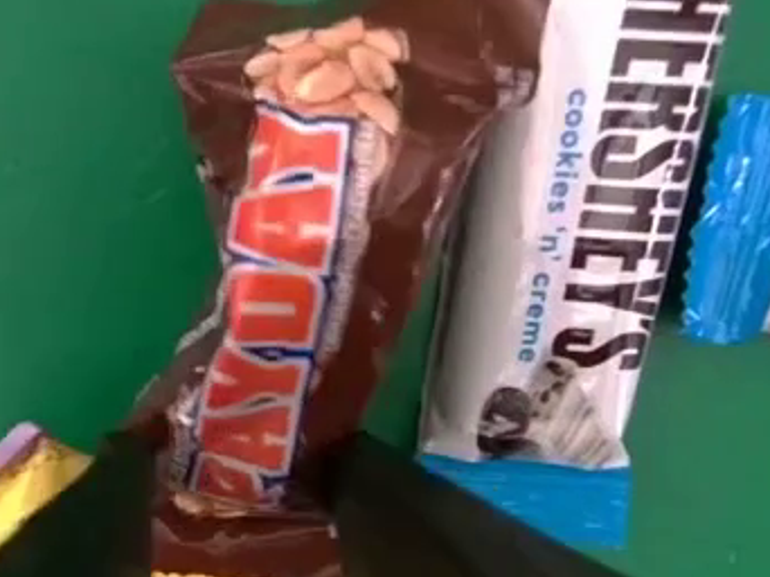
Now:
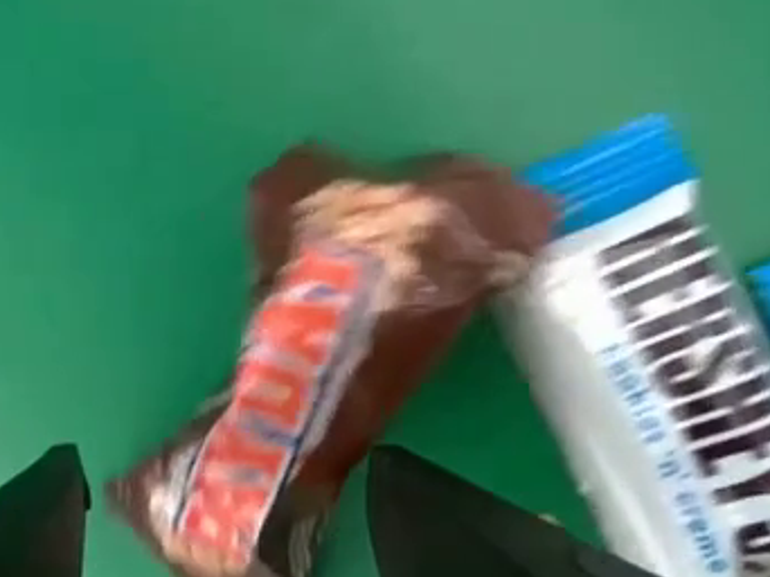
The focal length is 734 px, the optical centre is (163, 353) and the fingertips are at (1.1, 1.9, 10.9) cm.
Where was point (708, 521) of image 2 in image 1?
[546, 310]
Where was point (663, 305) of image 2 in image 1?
[650, 72]
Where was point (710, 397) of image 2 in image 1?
[626, 191]
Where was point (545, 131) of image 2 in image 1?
out of view
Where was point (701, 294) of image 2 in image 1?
[686, 79]
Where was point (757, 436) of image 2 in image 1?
[635, 247]
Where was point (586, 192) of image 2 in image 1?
out of view
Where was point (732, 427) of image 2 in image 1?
[624, 229]
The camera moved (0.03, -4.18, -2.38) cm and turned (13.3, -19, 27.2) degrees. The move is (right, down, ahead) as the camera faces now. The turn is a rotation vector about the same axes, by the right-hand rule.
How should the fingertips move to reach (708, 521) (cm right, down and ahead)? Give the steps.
In image 1: (546, 310)
Lens distortion: small
Without the rotation = (546, 310) rotated by (-13.3, 19, -27.2) degrees = (873, 206)
Disparity in y = 206 - 521 = -315 px
Pixels from centre = 206 - 353 = -147 px
Depth = (focal length · move down - pixels from centre · move ahead) / disparity = (734 · (-4.18) - (-147) · (-2.38)) / (-315) = (-3068.12 - 349.86) / (-315) = -3417.98 / (-315) = 10.9 cm
Right of the camera = (x - centre x) · depth / focal length = (708 - 163) · 10.9 / 734 = 8.1 cm
Down from the camera = (y - centre y) · depth / focal length = (521 - 353) · 10.9 / 734 = 2.5 cm
Offset = (right, down, depth) - fingertips = (8.1, 2.5, 10.9) - (1.1, 1.9, 10.9) = (7.0, 0.6, 0.0) cm
If I closed now, would that point be between the fingertips? no
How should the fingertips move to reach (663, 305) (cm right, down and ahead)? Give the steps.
In image 1: (650, 72)
Lens distortion: small
Without the rotation = (650, 72) rotated by (-13.3, 19, -27.2) degrees = (813, -81)
Disparity in y = -81 - 305 = -386 px
Pixels from centre = -81 - 353 = -434 px
Depth = (focal length · move down - pixels from centre · move ahead) / disparity = (734 · (-4.18) - (-434) · (-2.38)) / (-386) = (-3068.12 - 1032.92) / (-386) = -4101.04 / (-386) = 10.6 cm
Right of the camera = (x - centre x) · depth / focal length = (663 - 163) · 10.6 / 734 = 7.2 cm
Down from the camera = (y - centre y) · depth / focal length = (305 - 353) · 10.6 / 734 = -0.7 cm
Offset = (right, down, depth) - fingertips = (7.2, -0.7, 10.6) - (1.1, 1.9, 10.9) = (6.1, -2.6, -0.3) cm
If I closed now, would that point be between the fingertips? no
